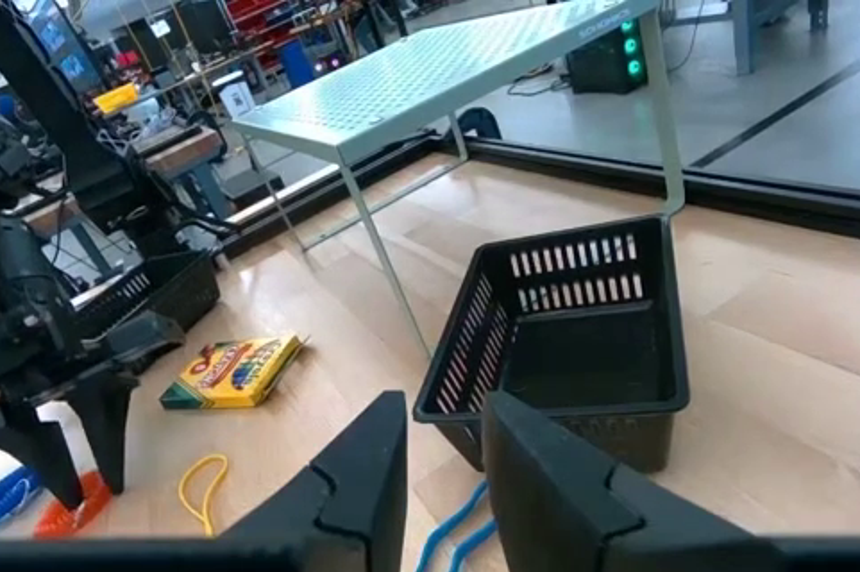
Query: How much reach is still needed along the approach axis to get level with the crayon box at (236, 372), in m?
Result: around 0.306 meters
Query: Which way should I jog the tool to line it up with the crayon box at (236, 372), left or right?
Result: left
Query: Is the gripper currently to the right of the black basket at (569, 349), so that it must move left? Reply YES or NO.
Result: NO
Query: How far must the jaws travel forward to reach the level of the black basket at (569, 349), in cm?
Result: around 21.5 centimeters
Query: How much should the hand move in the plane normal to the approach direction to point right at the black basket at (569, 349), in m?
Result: 0.090 meters to the right, then 0.080 meters down
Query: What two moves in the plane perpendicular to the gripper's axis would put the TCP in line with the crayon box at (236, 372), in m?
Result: 0.133 meters to the left, then 0.139 meters down
